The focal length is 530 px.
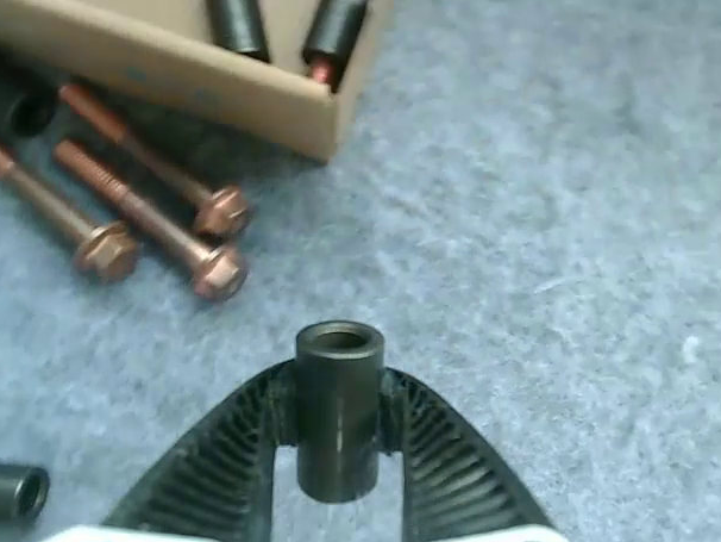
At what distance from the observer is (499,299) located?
0.180 m

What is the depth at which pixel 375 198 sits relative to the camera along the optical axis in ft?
0.601

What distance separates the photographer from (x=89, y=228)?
6.58 inches

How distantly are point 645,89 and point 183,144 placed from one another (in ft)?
0.531

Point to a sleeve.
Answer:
[339,421]

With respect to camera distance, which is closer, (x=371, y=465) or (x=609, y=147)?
(x=371, y=465)

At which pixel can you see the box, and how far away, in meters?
(214, 87), 0.149 meters

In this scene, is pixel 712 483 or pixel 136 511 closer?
pixel 136 511

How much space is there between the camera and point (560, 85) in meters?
0.188

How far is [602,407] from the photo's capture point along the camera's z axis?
0.583 feet

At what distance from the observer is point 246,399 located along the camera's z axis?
106mm

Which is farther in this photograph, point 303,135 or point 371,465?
point 303,135

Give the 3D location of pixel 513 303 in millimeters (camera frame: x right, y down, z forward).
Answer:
(52, 11, 180)

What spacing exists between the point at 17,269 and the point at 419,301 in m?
0.133

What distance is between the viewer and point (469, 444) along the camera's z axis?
9.5 centimetres

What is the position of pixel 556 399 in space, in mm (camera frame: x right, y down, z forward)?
(65, 43, 178)

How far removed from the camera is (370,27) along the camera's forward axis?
0.143 m

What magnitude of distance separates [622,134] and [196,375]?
167 millimetres

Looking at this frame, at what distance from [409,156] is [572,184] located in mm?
57
